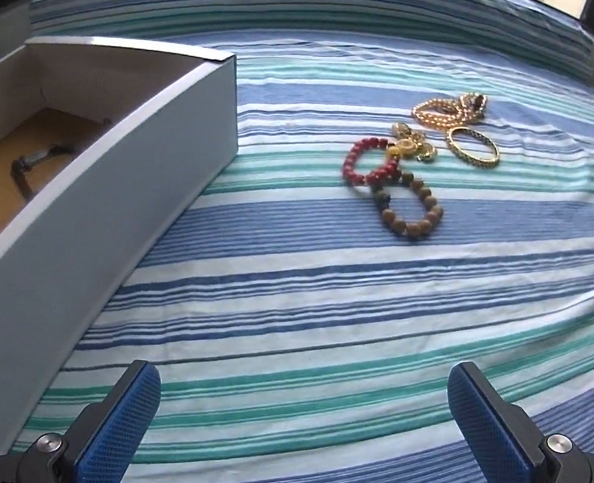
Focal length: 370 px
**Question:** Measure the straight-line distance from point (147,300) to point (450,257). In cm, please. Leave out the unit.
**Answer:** 23.0

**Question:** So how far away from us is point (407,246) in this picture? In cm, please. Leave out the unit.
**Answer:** 28.4

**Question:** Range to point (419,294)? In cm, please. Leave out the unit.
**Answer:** 25.6

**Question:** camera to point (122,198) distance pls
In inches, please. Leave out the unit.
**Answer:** 8.3

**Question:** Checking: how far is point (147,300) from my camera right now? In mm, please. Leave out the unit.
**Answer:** 237

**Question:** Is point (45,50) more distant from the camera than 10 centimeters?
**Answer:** yes

